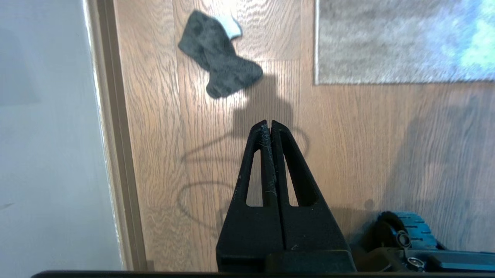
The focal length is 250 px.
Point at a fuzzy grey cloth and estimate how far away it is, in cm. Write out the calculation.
Position in the image: (205, 43)
Edges: (185, 27), (241, 88)
Size in pixels = √((241 − 185)² + (88 − 27)²) = 83 px
Physical size ≈ 15.8 cm
Depth = focal length × physical size ÷ size in pixels = 250 × 15.8 ÷ 83 = 47.6 cm
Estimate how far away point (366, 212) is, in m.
0.598
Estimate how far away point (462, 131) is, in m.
0.554
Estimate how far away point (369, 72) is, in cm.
51.9
